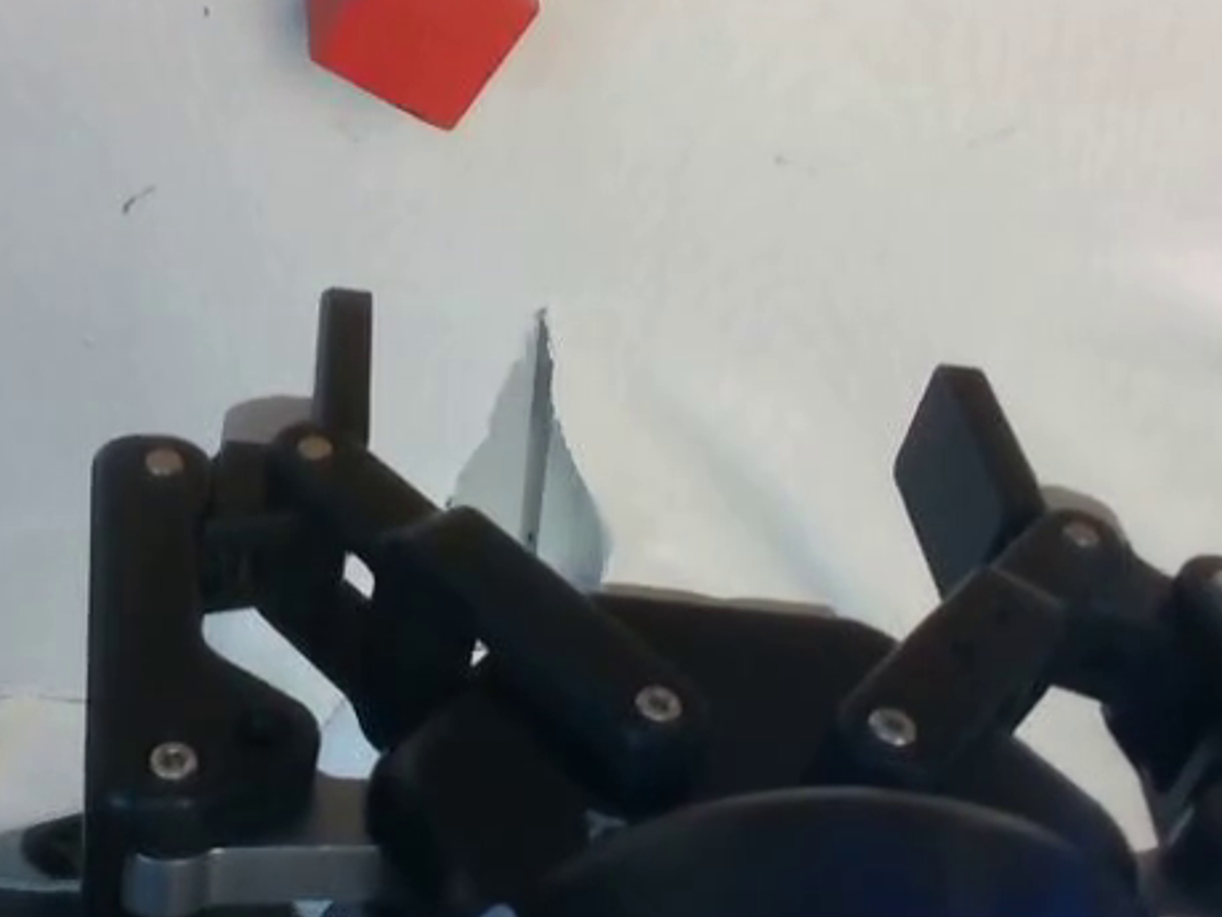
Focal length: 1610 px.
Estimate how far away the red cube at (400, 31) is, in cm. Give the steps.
Actual span ≈ 6.4 cm
Edge pixels: (309, 31), (527, 31)
Span in pixels = 527 − 309 = 218 px
Depth = focal length × actual span ÷ span in pixels = 1610 × 6.4 ÷ 218 = 47.3 cm
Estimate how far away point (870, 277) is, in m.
0.61
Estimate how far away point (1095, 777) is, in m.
0.87
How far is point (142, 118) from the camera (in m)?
0.54
